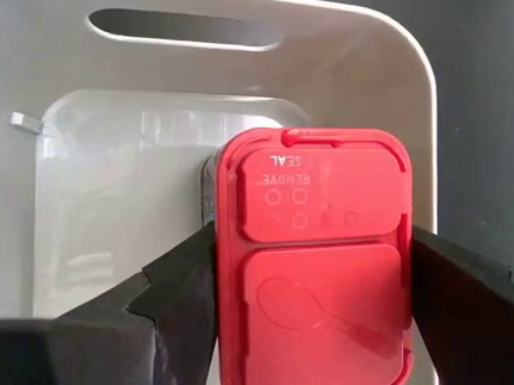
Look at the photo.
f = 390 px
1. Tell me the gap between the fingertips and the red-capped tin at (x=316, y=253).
21 mm
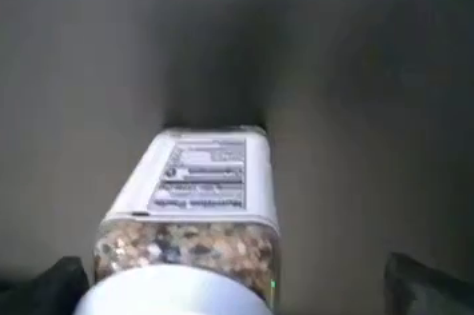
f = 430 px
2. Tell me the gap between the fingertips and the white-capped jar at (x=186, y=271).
34 mm
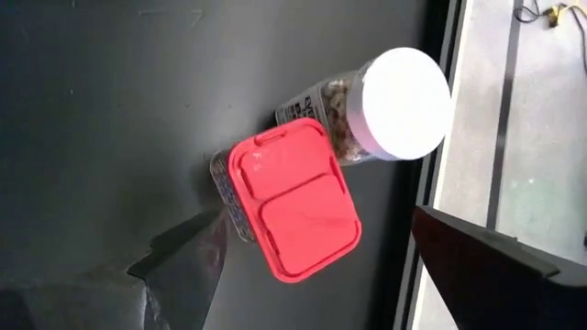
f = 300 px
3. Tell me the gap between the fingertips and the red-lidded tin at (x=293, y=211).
27 mm
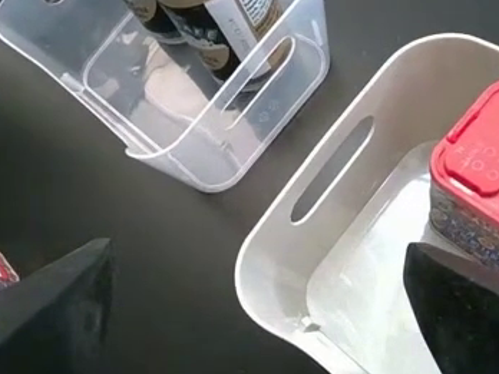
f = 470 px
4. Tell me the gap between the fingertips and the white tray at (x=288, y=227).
95 mm
